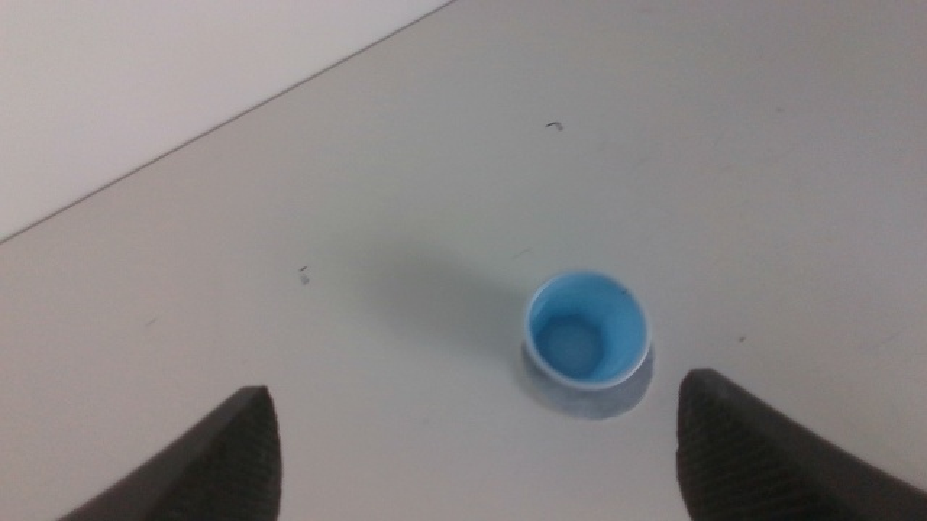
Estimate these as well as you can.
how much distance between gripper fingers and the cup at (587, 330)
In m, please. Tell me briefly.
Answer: Something like 0.356 m.
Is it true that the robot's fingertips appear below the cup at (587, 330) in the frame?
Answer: Yes.
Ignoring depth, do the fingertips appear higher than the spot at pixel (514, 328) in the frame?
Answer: No.
